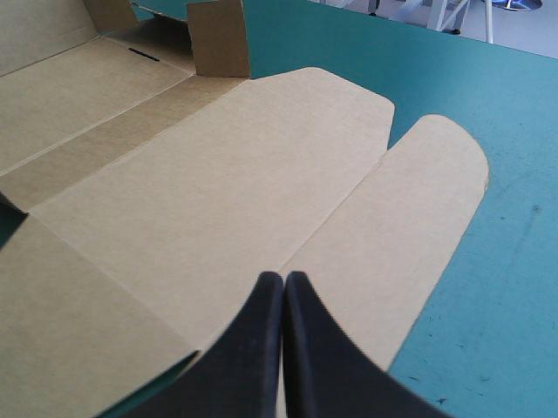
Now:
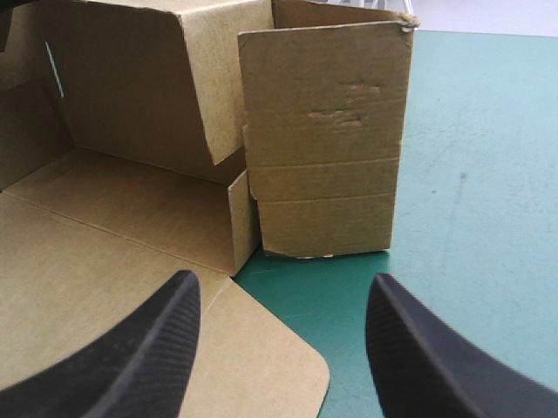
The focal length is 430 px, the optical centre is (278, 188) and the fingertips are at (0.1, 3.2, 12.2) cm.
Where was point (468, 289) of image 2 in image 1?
[523, 325]
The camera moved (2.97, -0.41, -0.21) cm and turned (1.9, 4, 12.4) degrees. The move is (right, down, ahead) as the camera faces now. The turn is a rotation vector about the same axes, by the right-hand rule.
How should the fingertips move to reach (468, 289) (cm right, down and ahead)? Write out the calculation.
Same point in image 1: (523, 325)
Lens distortion: small
Corrected for the turn = (523, 325) rotated by (-1.9, -4, -12.4) degrees = (511, 284)
Disparity in x = 511 - 468 = 43 px
Pixels from centre = 511 - 278 = 233 px
Depth = (focal length * move right - pixels from centre * move ahead) / disparity = (430 * 2.97 - 233 * (-0.21)) / 43 = (1277.1 - (-48.93)) / 43 = 1326.03 / 43 = 30.8 cm
Right of the camera = (x - centre x) * depth / focal length = (468 - 278) * 30.8 / 430 = 13.6 cm
Down from the camera = (y - centre y) * depth / focal length = (289 - 188) * 30.8 / 430 = 7.2 cm
Offset = (right, down, depth) - fingertips = (13.6, 7.2, 30.8) - (0.1, 3.2, 12.2) = (13.5, 4.0, 18.6) cm
Would closing now pinch that exact spot? no
